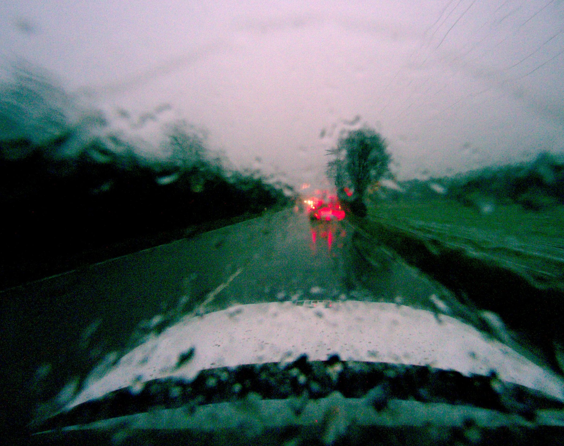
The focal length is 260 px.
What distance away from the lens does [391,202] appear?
47.9ft

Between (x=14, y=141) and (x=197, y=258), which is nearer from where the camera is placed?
(x=197, y=258)

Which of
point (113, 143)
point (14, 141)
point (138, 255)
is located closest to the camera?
point (138, 255)

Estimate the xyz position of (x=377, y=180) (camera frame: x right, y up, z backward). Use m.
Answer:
(5.61, 2.43, -14.68)

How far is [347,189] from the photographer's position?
598 inches

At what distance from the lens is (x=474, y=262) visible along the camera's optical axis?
5.73 metres

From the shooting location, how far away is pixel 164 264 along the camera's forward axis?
23.5 ft

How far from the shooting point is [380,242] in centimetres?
955

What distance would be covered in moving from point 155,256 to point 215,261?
213 cm

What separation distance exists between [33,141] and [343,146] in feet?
88.8

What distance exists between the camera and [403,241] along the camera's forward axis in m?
9.29

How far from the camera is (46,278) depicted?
6.27m

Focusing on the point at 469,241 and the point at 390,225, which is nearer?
the point at 390,225

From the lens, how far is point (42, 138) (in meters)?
11.6

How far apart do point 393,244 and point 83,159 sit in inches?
639

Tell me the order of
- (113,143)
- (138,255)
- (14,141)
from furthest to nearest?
(113,143) > (14,141) > (138,255)

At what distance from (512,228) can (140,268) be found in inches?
1232

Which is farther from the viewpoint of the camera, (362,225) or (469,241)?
(469,241)

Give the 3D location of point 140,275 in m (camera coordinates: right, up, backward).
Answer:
(-2.95, -1.07, -6.19)

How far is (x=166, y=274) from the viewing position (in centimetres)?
617

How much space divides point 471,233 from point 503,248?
26.3 ft

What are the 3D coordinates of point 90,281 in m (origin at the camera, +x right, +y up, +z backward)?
(-3.76, -1.11, -5.97)

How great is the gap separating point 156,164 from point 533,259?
76.3 ft
